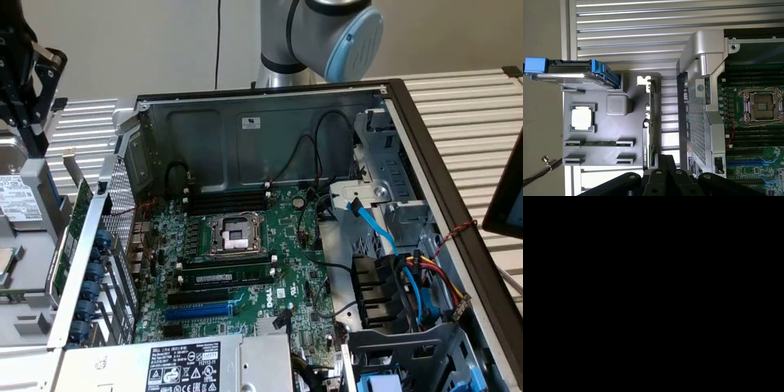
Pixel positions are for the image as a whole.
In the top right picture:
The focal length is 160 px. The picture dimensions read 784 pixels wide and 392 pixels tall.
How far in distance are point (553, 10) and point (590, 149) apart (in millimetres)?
1417

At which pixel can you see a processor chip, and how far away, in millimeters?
(583, 118), 343 millimeters

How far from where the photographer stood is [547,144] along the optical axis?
1.22 m

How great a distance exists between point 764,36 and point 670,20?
0.751 feet

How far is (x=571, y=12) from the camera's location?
0.38m

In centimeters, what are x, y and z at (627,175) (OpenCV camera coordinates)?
(-1.7, 4.8, 10.2)

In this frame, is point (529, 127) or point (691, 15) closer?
point (691, 15)

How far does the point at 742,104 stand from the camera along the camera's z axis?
1.123ft

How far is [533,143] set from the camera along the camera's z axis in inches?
48.44

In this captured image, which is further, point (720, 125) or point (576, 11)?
point (576, 11)

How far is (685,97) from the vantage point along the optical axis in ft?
1.10

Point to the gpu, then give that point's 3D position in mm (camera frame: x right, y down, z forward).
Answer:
(652, 122), at (-1, 41, 290)

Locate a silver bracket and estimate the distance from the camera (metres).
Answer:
(643, 80), 0.231 metres

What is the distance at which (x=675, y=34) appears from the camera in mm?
373

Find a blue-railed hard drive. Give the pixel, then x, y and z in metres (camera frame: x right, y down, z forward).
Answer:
(568, 74), at (-0.114, -0.035, 0.214)

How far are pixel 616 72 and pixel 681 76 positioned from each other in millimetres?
147

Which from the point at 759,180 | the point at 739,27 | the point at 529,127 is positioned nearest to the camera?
the point at 759,180

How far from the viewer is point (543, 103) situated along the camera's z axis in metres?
1.25

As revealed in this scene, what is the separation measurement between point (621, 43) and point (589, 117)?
0.18 meters

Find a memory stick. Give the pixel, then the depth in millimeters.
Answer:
[598, 144], 338 millimeters

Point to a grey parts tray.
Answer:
(604, 135)

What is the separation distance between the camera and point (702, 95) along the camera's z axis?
0.688 feet

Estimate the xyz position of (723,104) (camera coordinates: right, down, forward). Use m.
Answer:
(0.151, 0.010, 0.344)
